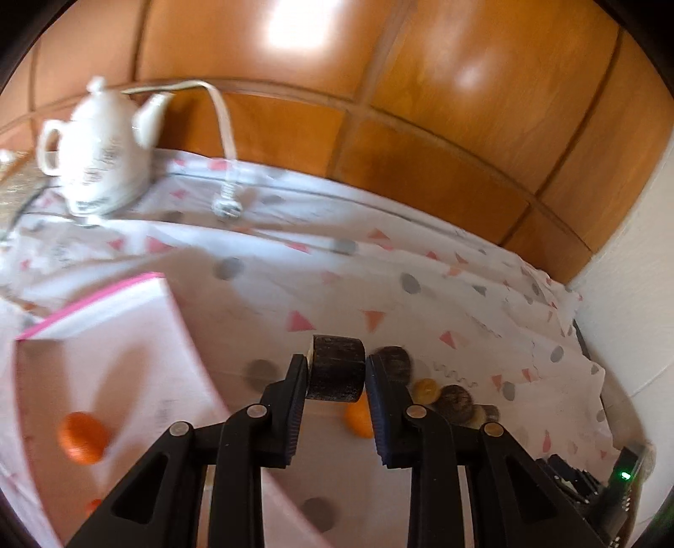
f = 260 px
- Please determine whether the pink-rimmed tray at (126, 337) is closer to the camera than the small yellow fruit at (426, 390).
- yep
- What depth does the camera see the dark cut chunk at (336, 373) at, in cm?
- 12 cm
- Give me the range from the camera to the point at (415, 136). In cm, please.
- 32 cm
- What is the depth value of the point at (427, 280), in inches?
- 13 in
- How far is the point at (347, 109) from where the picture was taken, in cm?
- 30 cm
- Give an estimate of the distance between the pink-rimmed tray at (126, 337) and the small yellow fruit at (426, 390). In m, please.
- 0.27 m
